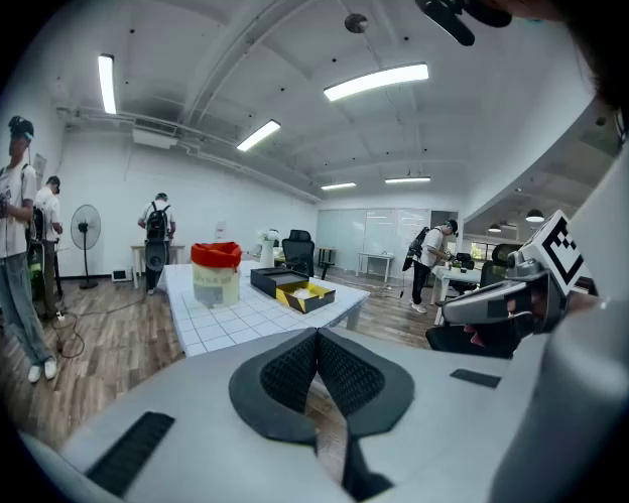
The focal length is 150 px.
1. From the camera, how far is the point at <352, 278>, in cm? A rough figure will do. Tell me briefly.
The camera sees the point at <352, 278> at a depth of 428 centimeters.
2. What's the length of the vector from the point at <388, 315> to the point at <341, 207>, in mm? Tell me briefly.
Going straight from the point at <388, 315> to the point at <341, 207> covers 4627 millimeters.
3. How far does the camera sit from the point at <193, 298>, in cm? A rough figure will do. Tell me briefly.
Measured from the camera, the point at <193, 298> is 49 centimeters away.
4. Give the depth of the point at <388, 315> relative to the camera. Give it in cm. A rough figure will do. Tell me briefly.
The camera is separated from the point at <388, 315> by 205 centimeters.
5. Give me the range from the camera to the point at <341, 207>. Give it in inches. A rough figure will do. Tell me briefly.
The point at <341, 207> is at a depth of 229 inches.
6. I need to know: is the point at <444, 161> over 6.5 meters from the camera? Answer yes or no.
no
